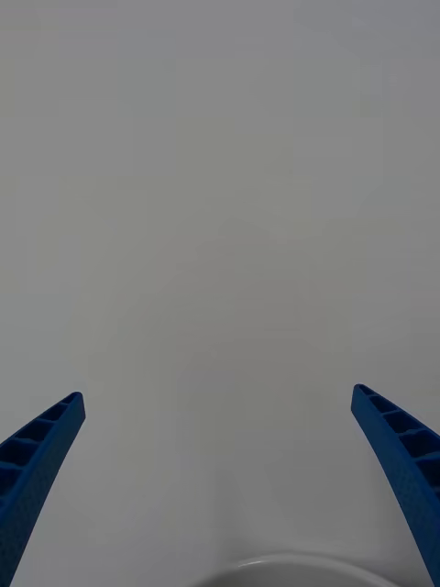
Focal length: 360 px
Input: Range to the plain pale wall located at (220, 182)?
Output: Looking through the camera, the plain pale wall located at (220, 182) is about 269 mm away.
Input: Give me the range from the camera to point (76, 376).
Output: The depth of point (76, 376) is 285 mm.
Input: I'd like the distance from the camera to point (309, 31).
Output: Seen from the camera, point (309, 31) lies at a depth of 267 mm.
Input: Could you work out the distance between the plain pale wall located at (220, 182) and point (421, 369)?
Output: Going straight from the plain pale wall located at (220, 182) to point (421, 369) covers 187 mm.
Input: Give me the range from the camera to point (189, 489).
Output: Point (189, 489) is at a depth of 251 mm.
Input: How far away does point (306, 460) sit from the point where this was shot?
Output: From the viewpoint of this photo, point (306, 460) is 237 mm away.
Input: Tell me how far into the scene point (422, 48) sits, measured from the camera.
Output: The distance from the camera to point (422, 48) is 246 mm.
Input: what depth is point (111, 557) at
Output: The z-distance from the camera to point (111, 557) is 266 mm.
